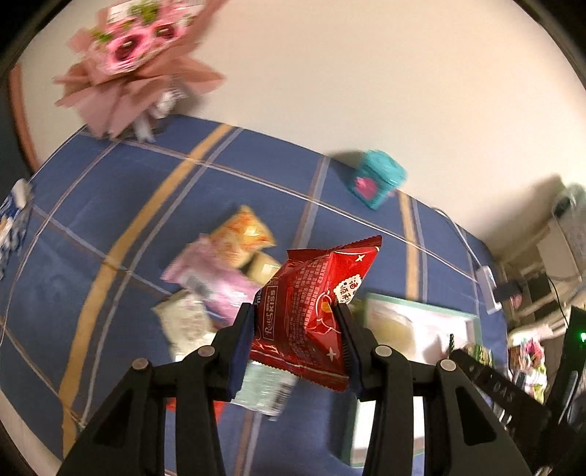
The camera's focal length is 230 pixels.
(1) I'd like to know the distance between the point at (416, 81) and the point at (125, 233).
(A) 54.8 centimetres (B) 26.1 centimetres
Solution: (A)
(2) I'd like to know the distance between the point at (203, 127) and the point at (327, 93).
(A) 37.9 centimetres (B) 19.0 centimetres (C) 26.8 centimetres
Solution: (C)
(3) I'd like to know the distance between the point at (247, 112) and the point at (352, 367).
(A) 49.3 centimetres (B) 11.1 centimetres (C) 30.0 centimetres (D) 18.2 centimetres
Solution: (A)
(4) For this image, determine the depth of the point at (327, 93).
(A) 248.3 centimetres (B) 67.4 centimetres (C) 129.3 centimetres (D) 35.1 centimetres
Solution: (D)
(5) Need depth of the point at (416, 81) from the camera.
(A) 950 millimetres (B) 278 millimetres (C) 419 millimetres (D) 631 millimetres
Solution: (B)
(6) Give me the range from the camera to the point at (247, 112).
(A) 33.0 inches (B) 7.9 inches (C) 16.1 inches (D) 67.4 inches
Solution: (C)
